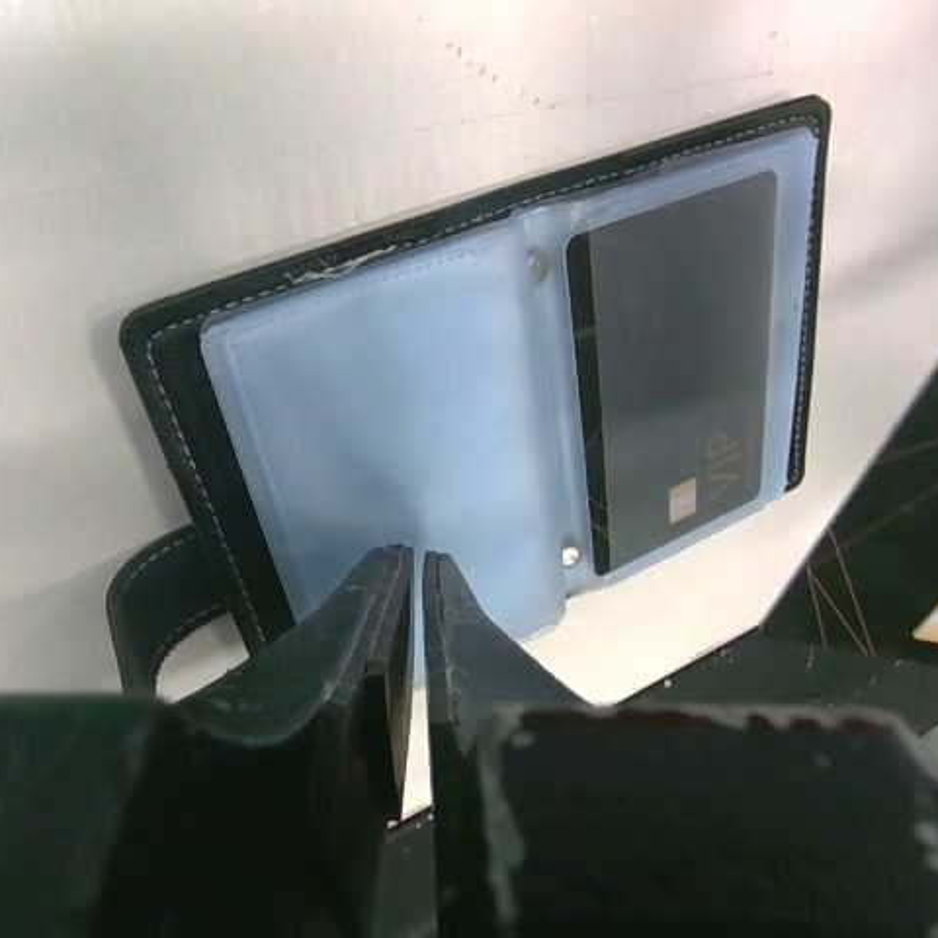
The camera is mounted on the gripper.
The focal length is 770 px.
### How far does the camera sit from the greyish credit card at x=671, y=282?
158 mm

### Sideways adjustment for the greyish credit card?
52 mm right

